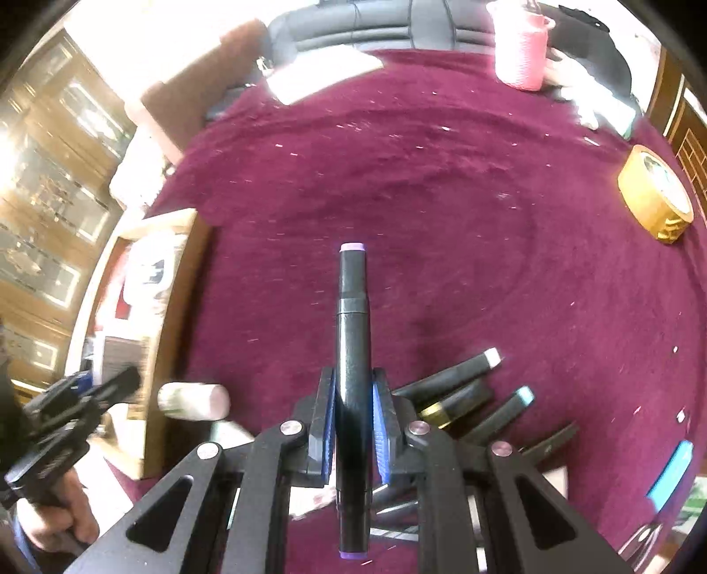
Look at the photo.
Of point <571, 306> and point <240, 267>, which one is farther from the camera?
Point <240, 267>, I'd say.
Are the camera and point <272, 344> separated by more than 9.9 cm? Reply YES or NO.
YES
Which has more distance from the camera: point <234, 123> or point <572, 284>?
The farther one is point <234, 123>.
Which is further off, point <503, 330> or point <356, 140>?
Point <356, 140>, by depth.
